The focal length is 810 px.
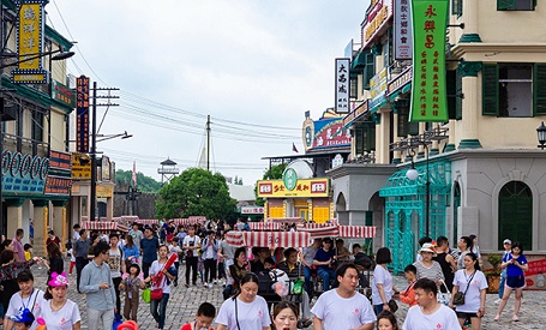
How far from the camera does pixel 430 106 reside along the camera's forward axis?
24793mm

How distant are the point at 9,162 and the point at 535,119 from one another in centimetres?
1817

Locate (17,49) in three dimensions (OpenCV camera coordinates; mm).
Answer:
(-9105, -4101, 28671)

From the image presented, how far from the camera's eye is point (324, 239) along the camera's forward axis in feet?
62.8

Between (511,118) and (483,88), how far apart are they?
1.28 metres

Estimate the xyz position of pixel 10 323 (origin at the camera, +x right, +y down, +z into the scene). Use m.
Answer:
(-2.67, 1.61, 8.02)

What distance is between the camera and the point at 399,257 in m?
31.7

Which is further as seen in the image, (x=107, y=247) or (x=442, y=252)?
(x=442, y=252)

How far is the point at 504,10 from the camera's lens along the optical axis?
24908mm

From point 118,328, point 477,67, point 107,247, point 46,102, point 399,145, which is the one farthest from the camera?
point 46,102

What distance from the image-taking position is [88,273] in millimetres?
10538

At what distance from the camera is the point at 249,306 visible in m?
7.36

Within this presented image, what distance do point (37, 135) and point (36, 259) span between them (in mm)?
24342

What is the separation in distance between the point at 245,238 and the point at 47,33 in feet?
80.8

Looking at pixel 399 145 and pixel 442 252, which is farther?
pixel 399 145

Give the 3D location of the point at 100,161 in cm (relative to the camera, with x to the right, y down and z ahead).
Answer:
(-1219, -26, 5662)

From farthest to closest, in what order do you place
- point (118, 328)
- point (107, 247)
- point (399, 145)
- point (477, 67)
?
point (399, 145) → point (477, 67) → point (107, 247) → point (118, 328)

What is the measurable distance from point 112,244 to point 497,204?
1288 cm

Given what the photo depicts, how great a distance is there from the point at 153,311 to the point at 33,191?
19.1 meters

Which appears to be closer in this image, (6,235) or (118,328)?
(118,328)

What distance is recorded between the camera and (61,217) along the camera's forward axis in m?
42.7

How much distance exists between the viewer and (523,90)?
1000 inches

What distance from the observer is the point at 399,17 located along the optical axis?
26358 mm
